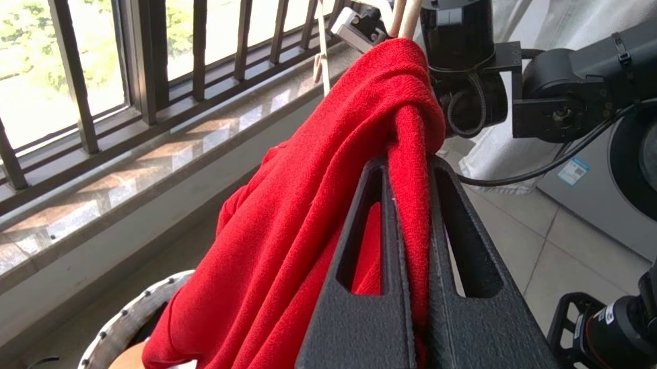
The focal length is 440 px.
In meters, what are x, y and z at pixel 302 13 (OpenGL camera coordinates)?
(-0.071, 0.494, -1.271)

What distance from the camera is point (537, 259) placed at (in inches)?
54.38

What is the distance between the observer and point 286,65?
125.0 cm

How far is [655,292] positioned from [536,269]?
934mm

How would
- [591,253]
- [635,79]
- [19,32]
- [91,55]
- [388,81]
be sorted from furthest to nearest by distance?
1. [591,253]
2. [91,55]
3. [19,32]
4. [635,79]
5. [388,81]

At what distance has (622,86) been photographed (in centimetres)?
32.9

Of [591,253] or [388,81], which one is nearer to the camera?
[388,81]

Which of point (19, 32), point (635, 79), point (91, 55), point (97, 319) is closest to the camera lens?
point (635, 79)

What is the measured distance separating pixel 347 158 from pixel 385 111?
0.017 metres

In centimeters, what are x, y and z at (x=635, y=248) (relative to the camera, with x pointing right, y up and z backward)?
(108.9, -22.7, -144.3)

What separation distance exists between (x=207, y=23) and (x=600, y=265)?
1.422 meters

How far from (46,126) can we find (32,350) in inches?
18.26

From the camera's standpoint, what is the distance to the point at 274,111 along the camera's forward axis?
1.172 meters

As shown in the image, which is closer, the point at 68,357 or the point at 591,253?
the point at 68,357

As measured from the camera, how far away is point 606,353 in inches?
21.24

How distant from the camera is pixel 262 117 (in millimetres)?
1142

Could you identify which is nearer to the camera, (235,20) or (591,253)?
(235,20)

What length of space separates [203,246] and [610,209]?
1.320m

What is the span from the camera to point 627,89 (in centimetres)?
33.0

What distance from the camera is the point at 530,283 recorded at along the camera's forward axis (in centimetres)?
131.5

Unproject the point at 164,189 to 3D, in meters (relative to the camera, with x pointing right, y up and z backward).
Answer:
(-0.347, -0.012, -0.968)

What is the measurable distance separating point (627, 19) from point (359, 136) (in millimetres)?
693

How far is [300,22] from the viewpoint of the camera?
4.233ft
